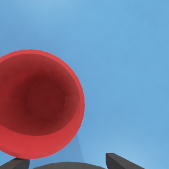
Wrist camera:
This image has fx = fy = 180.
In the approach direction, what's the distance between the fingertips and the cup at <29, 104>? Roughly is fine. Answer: Close to 8 centimeters.
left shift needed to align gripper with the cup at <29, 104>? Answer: Yes
